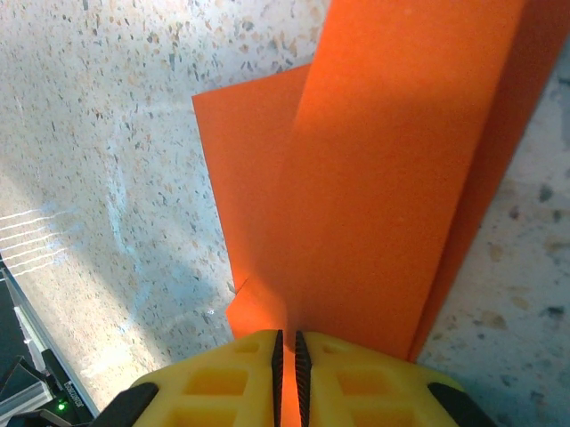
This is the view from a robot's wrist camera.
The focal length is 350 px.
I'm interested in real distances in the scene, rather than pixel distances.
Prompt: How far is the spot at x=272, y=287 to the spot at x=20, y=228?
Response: Approximately 14.4 inches

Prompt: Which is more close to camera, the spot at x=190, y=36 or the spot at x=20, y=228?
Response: The spot at x=190, y=36

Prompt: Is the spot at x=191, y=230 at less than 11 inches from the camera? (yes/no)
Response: Yes

